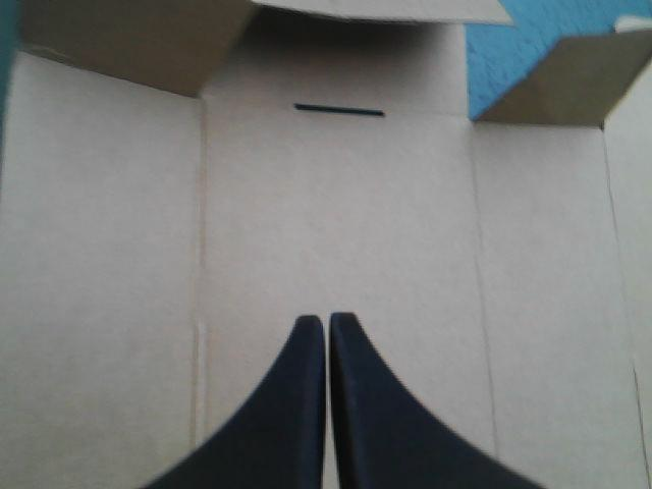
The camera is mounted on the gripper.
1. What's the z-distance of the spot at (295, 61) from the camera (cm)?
32.5 centimetres
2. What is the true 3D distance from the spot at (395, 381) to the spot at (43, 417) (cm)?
23.8 centimetres
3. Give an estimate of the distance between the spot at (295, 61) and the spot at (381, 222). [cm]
11.7 centimetres
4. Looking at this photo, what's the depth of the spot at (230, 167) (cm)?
30.5 centimetres
